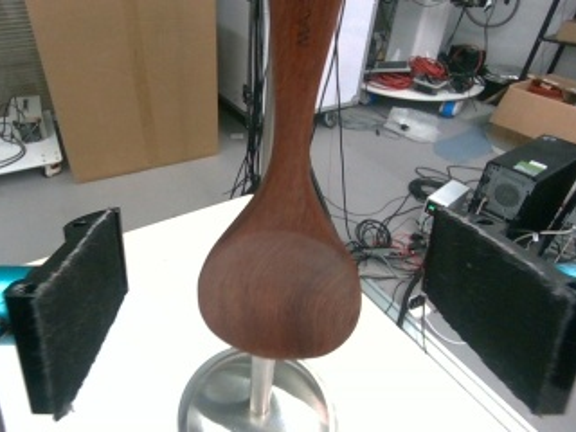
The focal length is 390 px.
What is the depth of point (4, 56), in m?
2.03
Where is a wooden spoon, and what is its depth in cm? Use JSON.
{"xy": [279, 292], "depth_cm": 16.3}
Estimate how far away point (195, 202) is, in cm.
171.3
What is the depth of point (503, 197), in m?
1.33
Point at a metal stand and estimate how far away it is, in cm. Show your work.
Position in the image: (234, 400)
Edges: (186, 390), (323, 390)
Apparent span = 323 - 186 = 137 px
Physical span ≈ 13.2 cm
Distance from the camera = focal length · physical span / apparent span = 390 · 13.2 / 137 = 37.6 cm
